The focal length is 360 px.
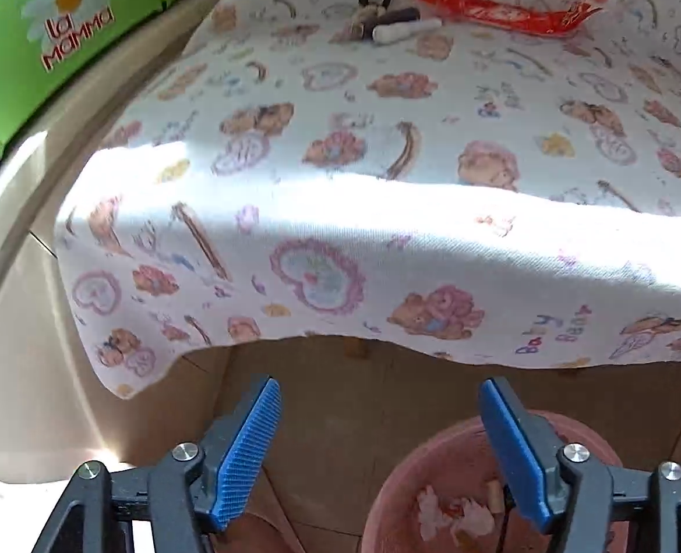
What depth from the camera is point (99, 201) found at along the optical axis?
0.146 meters

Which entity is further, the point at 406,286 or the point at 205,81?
the point at 205,81

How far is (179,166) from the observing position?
0.147 meters

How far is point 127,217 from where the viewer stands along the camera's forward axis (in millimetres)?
136

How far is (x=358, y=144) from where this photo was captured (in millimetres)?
135

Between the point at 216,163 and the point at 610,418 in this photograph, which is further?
the point at 610,418

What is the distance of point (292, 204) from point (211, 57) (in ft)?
0.638

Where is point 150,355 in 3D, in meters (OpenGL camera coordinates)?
(-0.147, -0.059, -0.243)

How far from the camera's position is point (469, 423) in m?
0.260

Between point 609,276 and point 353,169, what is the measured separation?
9.8 centimetres

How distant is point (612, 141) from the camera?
0.407 feet

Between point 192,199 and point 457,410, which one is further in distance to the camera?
point 457,410

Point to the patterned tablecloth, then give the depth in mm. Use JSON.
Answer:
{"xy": [440, 131], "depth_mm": 134}

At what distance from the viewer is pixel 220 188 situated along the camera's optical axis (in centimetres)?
13.2

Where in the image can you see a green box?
(3, 44)

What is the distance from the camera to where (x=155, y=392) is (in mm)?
356

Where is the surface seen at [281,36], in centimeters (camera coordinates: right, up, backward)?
(-4.9, 18.0, -22.3)

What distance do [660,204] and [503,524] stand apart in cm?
45.3

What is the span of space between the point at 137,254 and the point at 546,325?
0.570 feet

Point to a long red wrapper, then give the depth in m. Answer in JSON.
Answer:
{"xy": [504, 12], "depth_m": 0.206}
